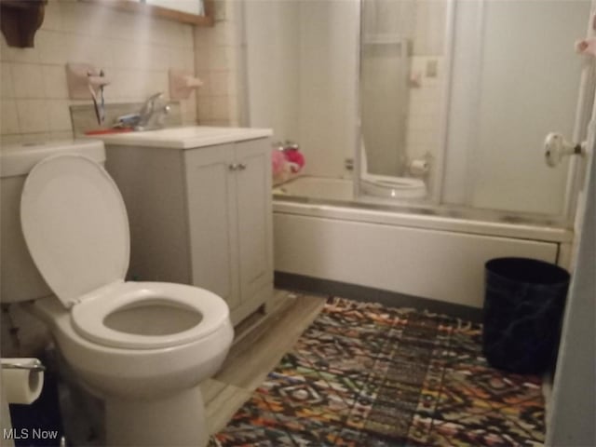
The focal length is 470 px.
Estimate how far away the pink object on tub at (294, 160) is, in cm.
297.5
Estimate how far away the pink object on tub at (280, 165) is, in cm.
280.0
